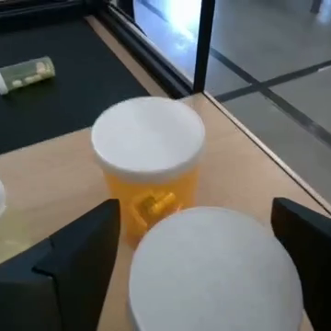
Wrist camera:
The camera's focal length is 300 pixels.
So is the amber bottle at (149,162) left of the fingers, or right of them?
Left.
How far from the tips of my gripper is the white-capped bottle at (214,267)?
31 millimeters.
In this wrist-cam shot, should you move up or down to point straight at the amber bottle at (149,162)?
Up.
